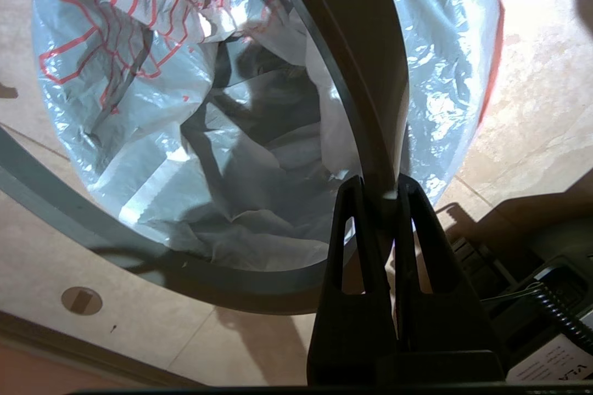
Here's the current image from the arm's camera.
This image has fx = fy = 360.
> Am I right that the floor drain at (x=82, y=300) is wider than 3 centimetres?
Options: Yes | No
Yes
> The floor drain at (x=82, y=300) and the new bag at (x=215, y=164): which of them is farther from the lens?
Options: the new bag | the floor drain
the floor drain
